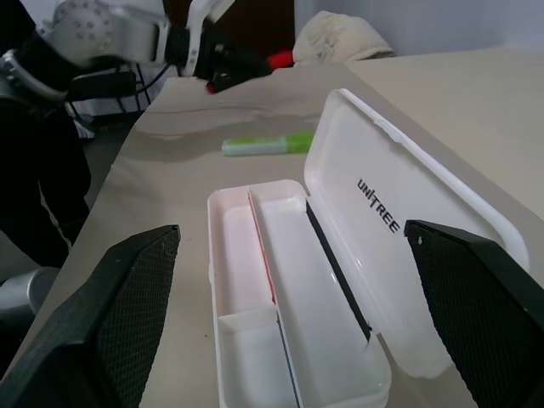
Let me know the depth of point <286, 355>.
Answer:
~18.0 centimetres
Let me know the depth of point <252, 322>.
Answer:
~19.6 centimetres
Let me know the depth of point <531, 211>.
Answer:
~27.1 centimetres
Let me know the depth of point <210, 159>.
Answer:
~37.4 centimetres
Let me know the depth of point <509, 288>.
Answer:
~6.3 centimetres
